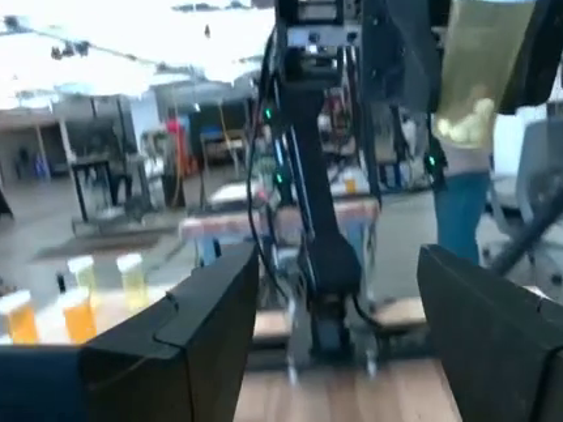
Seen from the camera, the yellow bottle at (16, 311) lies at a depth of 15.5in.
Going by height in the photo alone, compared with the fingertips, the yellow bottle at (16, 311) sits lower.
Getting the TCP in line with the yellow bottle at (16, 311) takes 11.3in left and 7.3in down.
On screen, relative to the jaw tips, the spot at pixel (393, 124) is higher.
